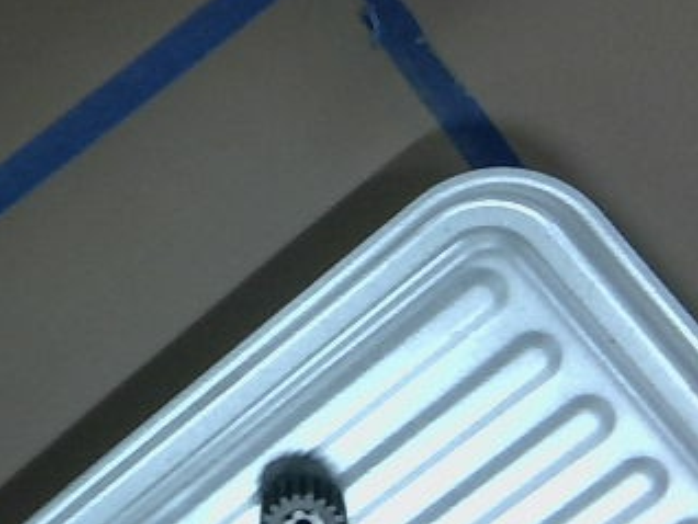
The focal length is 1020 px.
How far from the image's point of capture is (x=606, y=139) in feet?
0.800

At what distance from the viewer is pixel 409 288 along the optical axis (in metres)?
0.246

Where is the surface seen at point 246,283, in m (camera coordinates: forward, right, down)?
(0.246, -0.025, 0.005)

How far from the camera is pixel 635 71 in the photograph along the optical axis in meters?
0.242

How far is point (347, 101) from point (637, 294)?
79mm

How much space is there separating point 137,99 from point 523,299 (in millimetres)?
102

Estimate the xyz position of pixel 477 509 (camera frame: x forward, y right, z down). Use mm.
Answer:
(257, 30, 60)

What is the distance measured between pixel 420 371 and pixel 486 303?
2.2cm

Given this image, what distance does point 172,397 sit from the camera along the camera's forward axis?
0.821 feet

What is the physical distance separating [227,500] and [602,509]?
9.0cm

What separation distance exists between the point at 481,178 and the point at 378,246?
0.028 m

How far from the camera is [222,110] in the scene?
238 millimetres

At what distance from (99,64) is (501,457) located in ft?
0.441

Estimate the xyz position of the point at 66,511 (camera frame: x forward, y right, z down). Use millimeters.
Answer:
(249, -69, 62)

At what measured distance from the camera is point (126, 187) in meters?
0.240

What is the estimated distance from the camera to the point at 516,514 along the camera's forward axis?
25.8cm

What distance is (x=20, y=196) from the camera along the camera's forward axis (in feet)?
0.785

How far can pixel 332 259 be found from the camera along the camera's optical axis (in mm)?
246
